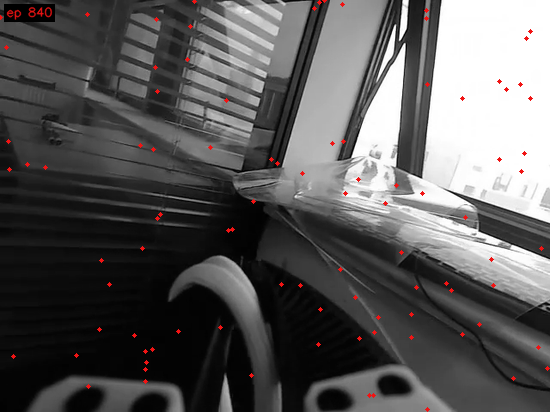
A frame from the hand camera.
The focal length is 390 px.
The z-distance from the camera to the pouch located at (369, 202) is 0.603 m.
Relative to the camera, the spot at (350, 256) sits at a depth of 0.527 m.
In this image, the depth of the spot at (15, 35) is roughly 0.409 m.
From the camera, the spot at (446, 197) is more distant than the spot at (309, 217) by 0.106 m.
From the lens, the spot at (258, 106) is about 0.621 m away.
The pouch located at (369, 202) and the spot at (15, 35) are 0.496 m apart.
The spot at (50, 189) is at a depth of 0.495 m.
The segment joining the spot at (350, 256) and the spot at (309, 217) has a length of 0.078 m.
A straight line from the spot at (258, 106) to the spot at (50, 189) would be 0.318 m long.
